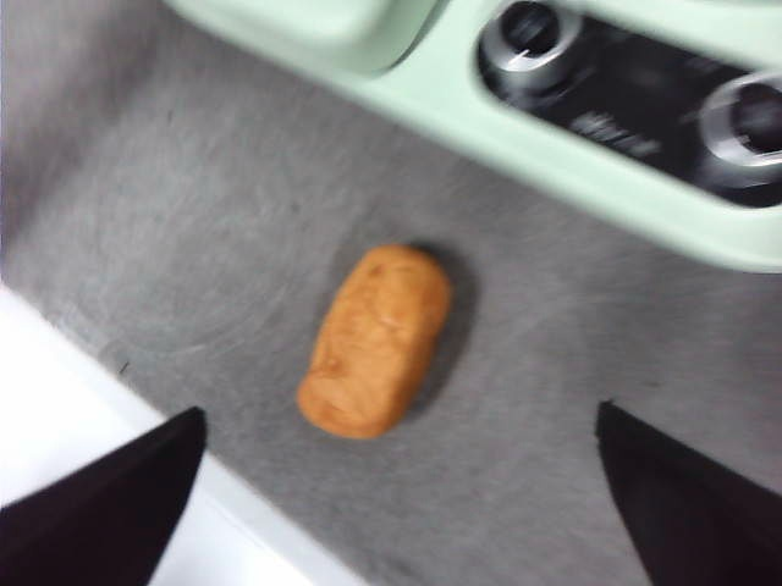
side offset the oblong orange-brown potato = left by 0.8 centimeters
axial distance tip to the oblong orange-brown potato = 11.1 centimeters
